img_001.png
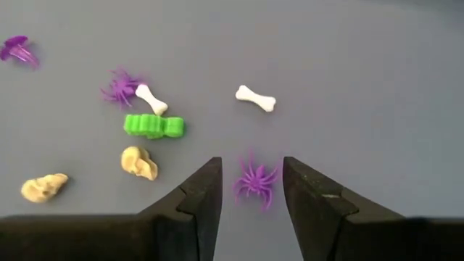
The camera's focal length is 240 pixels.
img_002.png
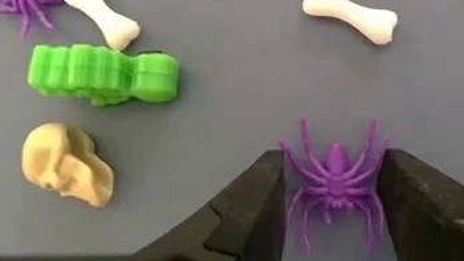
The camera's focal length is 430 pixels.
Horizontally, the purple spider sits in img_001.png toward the left.
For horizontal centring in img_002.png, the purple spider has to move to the left.
